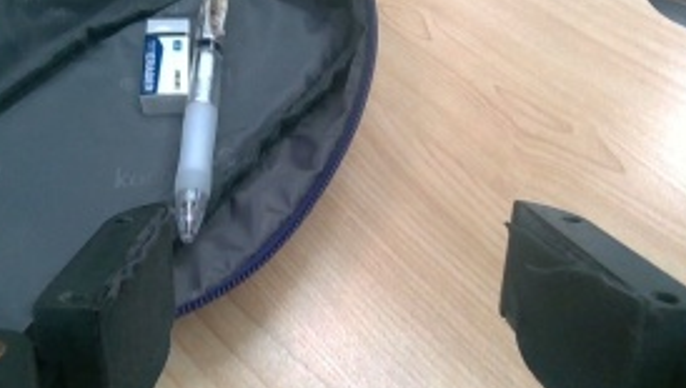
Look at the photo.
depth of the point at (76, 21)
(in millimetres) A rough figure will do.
~221 mm.
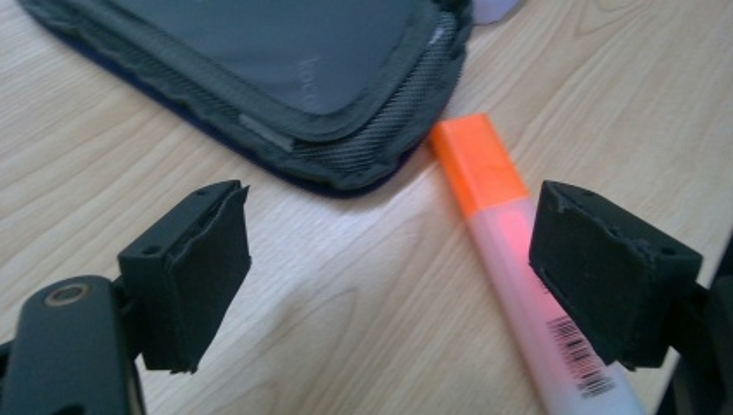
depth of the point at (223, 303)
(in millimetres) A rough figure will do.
~87 mm.
